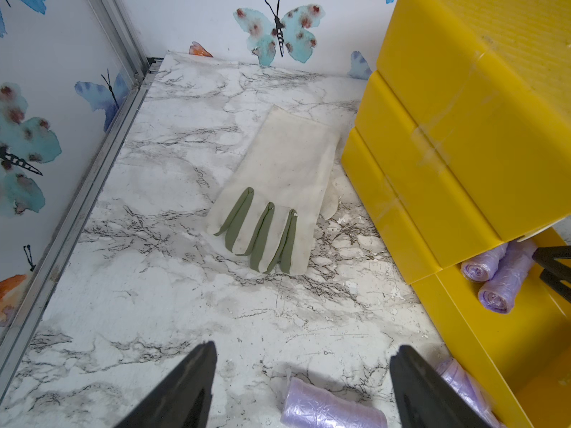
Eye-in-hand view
Question: Find the distance between the spot at 148,283 and the camera.
Answer: 30.1 centimeters

Question: How much distance separates the camera from the cream glove located at 281,193?
Answer: 35.1 centimeters

Question: Tell me how far into the scene the spot at 227,255 sits, measured from the camera.
Answer: 31.7 centimeters

Question: Let me know the depth of the spot at 62,223.
Answer: 38.0 centimeters

Question: Say which is more distant from the camera: the spot at 542,177 or the spot at 190,21.
Answer: The spot at 190,21

Question: Which one is less deep in the scene, the spot at 83,190 or the spot at 149,237?
Answer: The spot at 149,237

